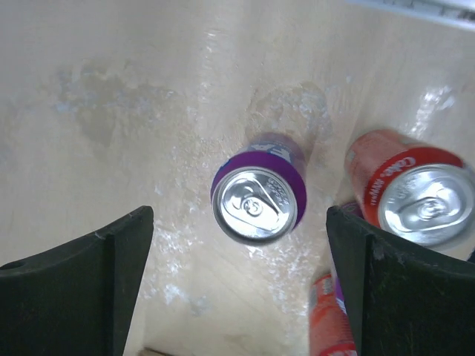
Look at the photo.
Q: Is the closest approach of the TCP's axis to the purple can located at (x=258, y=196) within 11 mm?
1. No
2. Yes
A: 1
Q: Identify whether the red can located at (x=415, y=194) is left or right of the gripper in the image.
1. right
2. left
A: 1
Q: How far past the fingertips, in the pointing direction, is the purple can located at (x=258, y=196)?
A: 25 mm
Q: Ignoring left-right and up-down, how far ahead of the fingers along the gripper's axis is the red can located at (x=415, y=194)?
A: 14 mm
